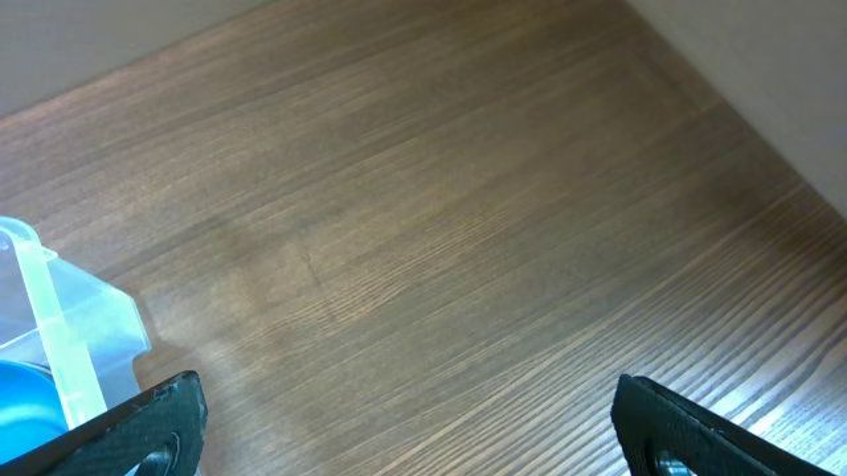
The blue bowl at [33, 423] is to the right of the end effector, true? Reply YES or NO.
NO

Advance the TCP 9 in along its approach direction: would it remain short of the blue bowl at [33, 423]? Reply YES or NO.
NO

